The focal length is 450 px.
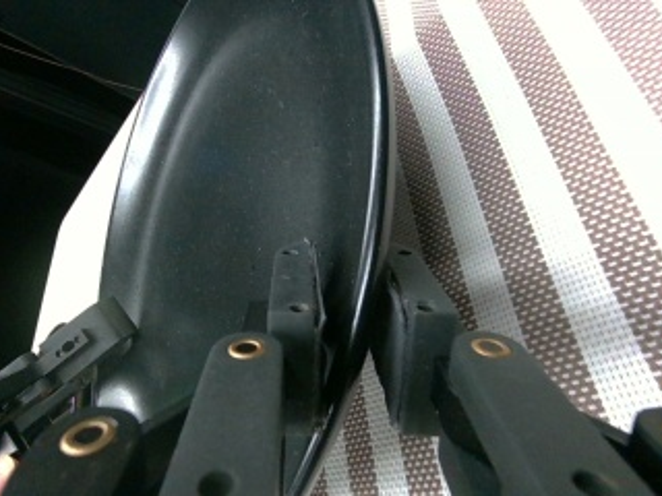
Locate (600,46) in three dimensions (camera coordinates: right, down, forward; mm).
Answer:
(72, -54, 125)

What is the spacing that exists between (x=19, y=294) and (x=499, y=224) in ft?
5.373

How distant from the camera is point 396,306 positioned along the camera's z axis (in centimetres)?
8.0

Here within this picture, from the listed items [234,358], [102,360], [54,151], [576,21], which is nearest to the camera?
[234,358]

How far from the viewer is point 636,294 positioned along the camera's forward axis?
0.344 feet

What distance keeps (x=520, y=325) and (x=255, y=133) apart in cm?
12.0

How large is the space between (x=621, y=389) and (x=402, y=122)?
11.3cm

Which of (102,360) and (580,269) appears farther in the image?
(102,360)

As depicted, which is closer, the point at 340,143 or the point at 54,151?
the point at 340,143

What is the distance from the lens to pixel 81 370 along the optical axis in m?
0.204

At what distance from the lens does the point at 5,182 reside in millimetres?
1404

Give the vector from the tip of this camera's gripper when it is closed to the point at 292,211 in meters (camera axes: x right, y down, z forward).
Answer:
(-0.015, -0.021, 0.037)

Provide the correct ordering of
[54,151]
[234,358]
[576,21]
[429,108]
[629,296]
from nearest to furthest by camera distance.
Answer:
[234,358] → [629,296] → [576,21] → [429,108] → [54,151]

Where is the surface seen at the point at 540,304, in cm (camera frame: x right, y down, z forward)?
(5.4, 1.5, 12.0)

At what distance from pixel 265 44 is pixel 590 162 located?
0.411 feet

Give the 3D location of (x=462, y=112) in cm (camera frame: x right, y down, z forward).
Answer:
(4.4, -4.6, 15.4)

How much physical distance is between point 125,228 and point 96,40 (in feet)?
5.147

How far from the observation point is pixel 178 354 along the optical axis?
195 millimetres

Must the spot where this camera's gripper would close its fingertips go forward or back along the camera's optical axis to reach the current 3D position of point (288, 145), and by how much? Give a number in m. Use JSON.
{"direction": "forward", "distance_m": 0.049}

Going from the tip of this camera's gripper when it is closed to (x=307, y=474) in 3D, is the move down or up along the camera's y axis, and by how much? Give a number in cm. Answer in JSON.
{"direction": "down", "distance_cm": 3.5}

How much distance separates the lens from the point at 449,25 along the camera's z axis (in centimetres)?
16.8

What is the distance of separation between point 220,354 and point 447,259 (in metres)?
0.093

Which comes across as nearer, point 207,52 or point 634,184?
point 634,184

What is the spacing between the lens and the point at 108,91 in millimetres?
1518

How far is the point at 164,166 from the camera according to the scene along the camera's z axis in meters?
0.238

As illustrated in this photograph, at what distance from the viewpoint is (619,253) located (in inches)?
4.31

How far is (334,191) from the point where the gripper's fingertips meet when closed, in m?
0.025
